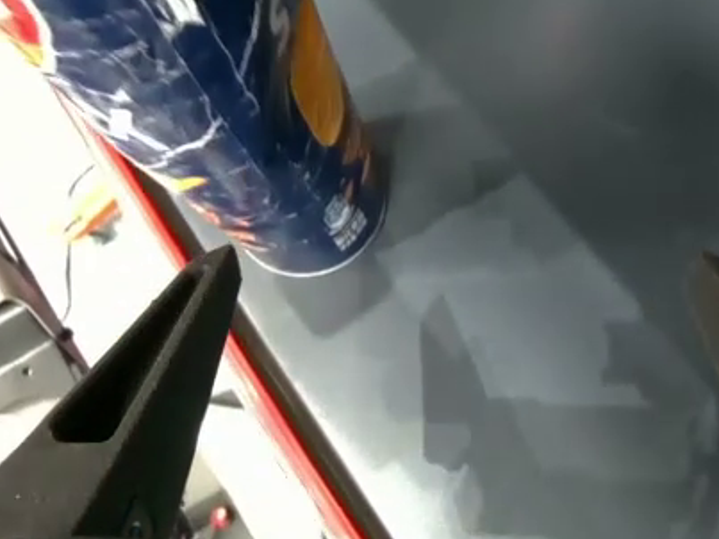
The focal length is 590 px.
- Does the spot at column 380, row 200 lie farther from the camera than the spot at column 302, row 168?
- yes
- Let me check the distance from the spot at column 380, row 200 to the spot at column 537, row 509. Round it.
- Looks like 14 cm.
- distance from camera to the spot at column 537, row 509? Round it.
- 21 cm, roughly.
